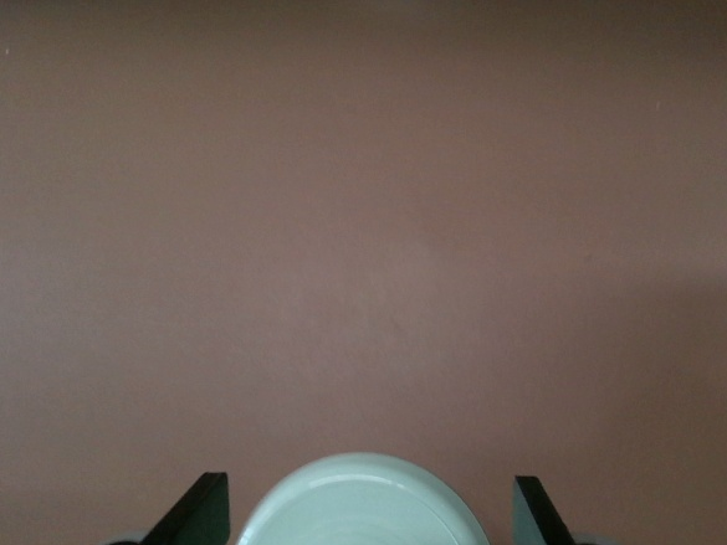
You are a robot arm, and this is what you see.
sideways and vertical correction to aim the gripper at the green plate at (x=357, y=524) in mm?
left by 17, then down by 82
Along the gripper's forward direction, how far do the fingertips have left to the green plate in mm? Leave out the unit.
118
